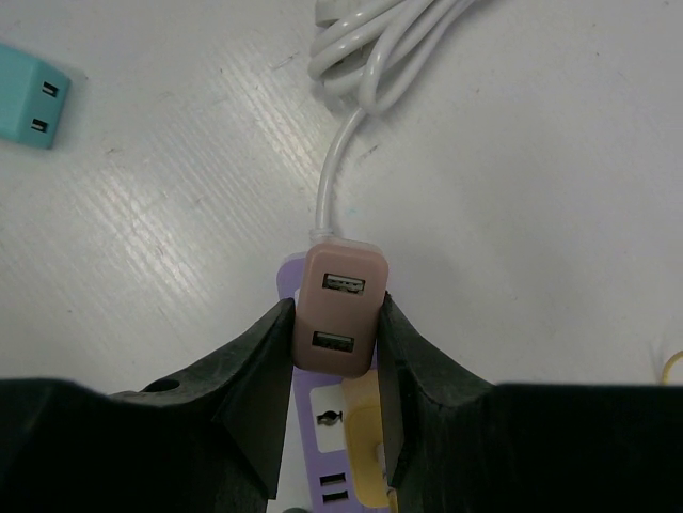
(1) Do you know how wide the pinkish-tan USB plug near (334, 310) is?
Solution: Maybe 1.0 inches.
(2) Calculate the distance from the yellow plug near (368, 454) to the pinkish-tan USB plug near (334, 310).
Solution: Straight line: 3.7 inches.
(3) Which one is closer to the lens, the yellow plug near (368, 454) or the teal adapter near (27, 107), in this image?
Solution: Going with the yellow plug.
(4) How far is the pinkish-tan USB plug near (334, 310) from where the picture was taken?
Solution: It's 4.9 inches away.
